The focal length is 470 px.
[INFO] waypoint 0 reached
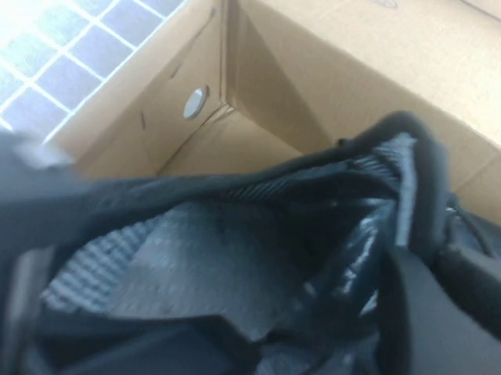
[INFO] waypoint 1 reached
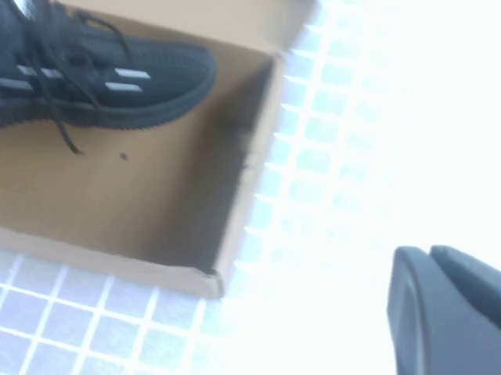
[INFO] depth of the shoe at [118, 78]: 37.8 cm
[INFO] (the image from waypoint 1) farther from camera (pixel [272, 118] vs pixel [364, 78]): pixel [364, 78]
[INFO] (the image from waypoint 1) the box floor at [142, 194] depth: 50.4 cm
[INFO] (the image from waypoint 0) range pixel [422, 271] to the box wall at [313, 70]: 21.3 cm
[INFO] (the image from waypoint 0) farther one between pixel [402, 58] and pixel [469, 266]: pixel [402, 58]
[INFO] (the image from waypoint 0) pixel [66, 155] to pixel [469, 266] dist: 20.9 cm
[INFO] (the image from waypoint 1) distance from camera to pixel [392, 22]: 59.3 cm
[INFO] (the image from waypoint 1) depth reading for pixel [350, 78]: 56.3 cm
